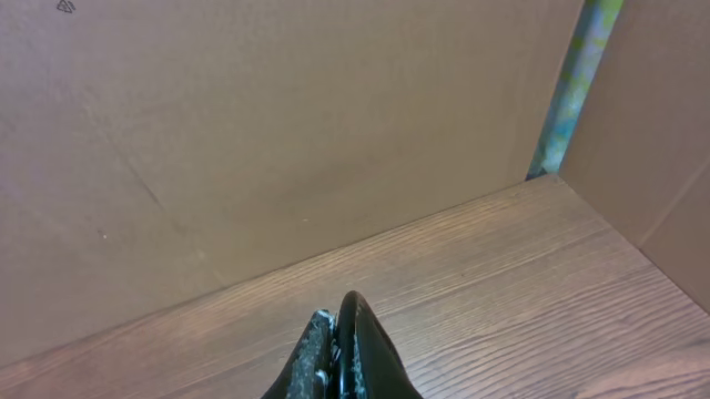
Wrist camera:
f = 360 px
(1) Tell me the distance between the spot at (x=323, y=170) and the spot at (x=665, y=170). (Unit: cm) Answer in a sentence.
Solution: The segment joining the spot at (x=323, y=170) and the spot at (x=665, y=170) has a length of 52.5 cm.
(2) From the camera's point of view, is the spot at (x=518, y=161) more than 45 cm away?
Solution: yes
(3) Taking 89 cm as the threshold, is the spot at (x=665, y=170) beyond it from the camera?
Solution: no
(4) i need the depth for the spot at (x=87, y=370)
(Unit: cm) Answer in a sentence.
Solution: The camera is separated from the spot at (x=87, y=370) by 64.5 cm.
